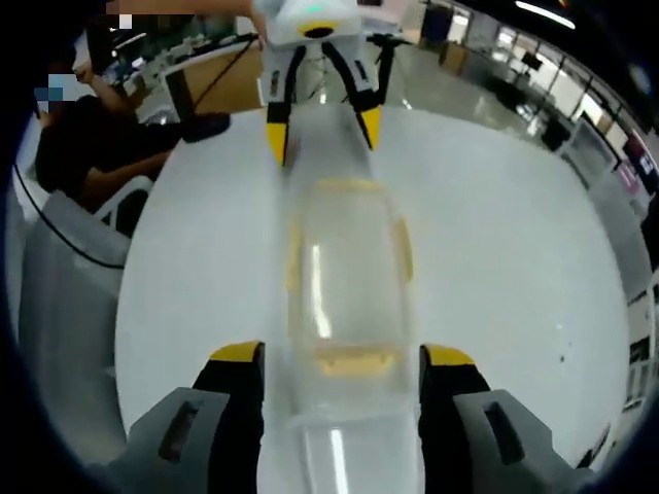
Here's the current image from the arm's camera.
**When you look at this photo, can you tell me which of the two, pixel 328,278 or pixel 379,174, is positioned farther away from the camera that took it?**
pixel 379,174

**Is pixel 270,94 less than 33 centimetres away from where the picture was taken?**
yes

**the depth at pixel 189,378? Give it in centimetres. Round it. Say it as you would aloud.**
fourteen centimetres

